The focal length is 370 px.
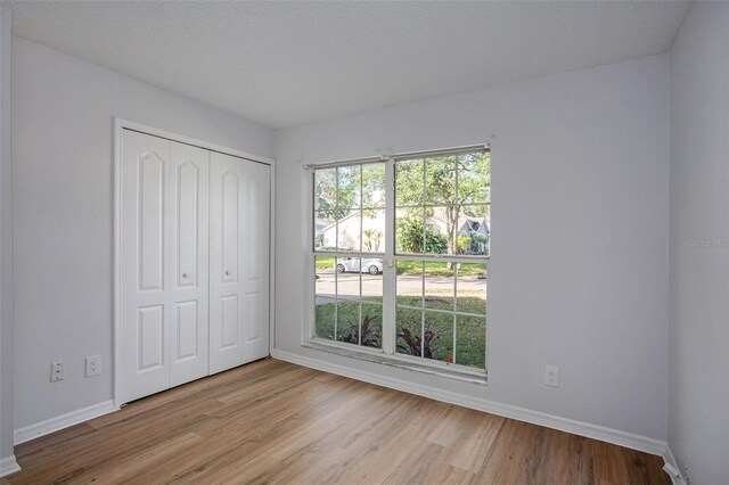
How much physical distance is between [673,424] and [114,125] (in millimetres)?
4142

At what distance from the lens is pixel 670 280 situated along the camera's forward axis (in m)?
2.24

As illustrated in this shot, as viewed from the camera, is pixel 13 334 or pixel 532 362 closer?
pixel 13 334

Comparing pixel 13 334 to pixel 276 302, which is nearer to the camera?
pixel 13 334

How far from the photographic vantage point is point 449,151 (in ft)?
10.2

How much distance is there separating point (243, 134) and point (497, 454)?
11.4 feet

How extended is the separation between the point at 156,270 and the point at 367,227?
73.2 inches

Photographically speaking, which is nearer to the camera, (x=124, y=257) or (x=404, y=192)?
(x=124, y=257)

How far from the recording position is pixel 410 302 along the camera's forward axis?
3340 mm

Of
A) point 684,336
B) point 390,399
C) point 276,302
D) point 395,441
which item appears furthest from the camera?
point 276,302

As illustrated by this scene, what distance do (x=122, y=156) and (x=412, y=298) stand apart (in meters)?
2.59

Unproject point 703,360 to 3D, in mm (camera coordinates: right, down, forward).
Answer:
(1518, 528, 1654)

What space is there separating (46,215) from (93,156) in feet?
1.70

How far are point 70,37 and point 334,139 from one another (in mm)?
2067

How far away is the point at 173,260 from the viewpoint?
314 centimetres

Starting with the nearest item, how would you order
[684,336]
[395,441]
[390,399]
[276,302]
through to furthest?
[684,336], [395,441], [390,399], [276,302]

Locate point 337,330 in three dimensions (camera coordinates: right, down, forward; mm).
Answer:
(-277, 913, 3818)

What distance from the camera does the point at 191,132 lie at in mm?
3260

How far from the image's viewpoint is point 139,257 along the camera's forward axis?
9.52 feet

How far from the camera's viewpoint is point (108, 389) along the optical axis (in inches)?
107

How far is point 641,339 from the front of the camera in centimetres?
235

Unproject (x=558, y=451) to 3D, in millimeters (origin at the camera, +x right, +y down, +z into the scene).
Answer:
(1207, 1299, 2295)

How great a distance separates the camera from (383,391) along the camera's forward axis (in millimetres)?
3209
